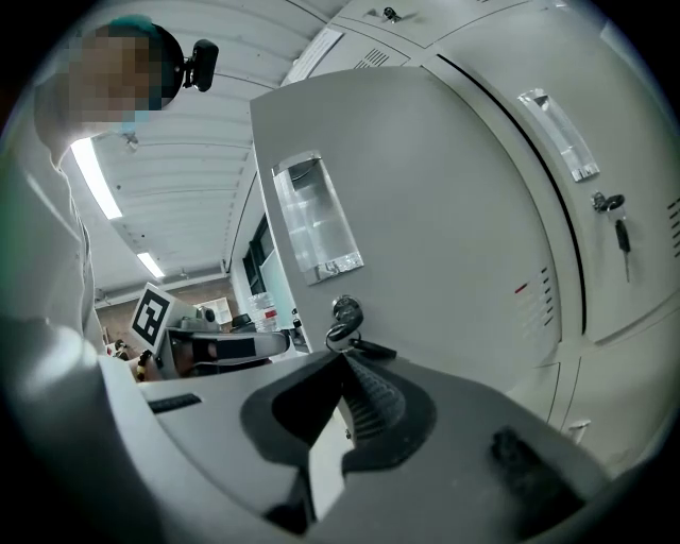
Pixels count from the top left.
Seen from the camera, of the surface at (256, 238) and the surface at (240, 279) the further one is the surface at (240, 279).
The surface at (262, 258) appears at a camera distance of 9.8 ft.
From the viewpoint of this photo, the surface at (230, 315) is 11.7 ft away.
Measured in 3D, the distance from the surface at (240, 279) to the surface at (205, 231) is 4.5 ft.
The surface at (202, 281) is at a depth of 11.2 ft.
From the viewpoint of this photo, the surface at (205, 231) is 7.9 ft away.
